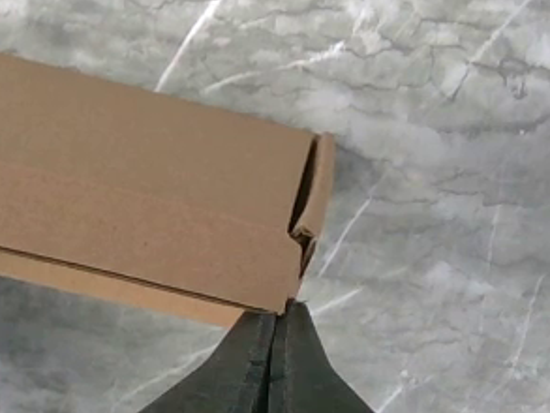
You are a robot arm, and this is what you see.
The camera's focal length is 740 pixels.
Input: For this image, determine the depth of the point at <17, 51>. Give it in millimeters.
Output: 233 mm
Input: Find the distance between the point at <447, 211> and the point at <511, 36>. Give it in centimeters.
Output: 5.8 cm
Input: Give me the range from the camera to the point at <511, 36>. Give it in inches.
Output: 8.9 in
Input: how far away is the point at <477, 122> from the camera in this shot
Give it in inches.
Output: 9.2 in
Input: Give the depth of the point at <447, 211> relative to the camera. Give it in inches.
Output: 9.5 in
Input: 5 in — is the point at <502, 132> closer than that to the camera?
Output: no
